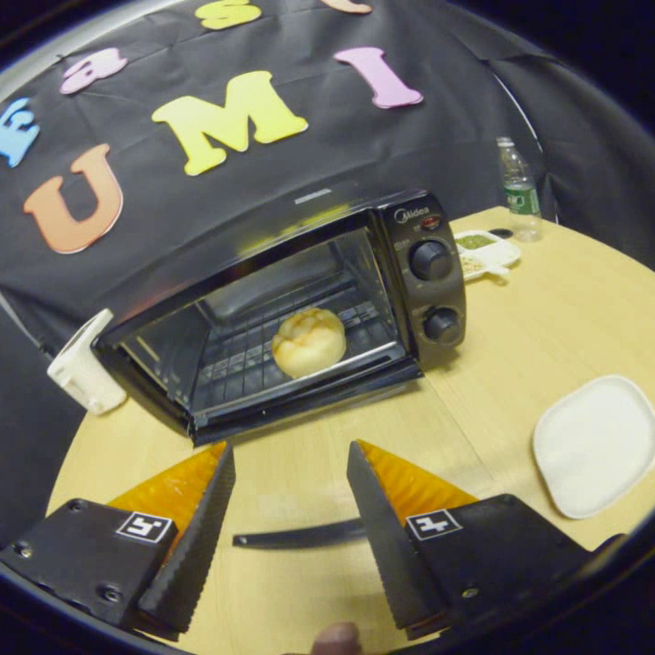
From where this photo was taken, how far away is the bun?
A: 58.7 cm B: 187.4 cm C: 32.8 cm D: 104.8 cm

C

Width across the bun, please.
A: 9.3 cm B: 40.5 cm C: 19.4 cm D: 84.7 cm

A

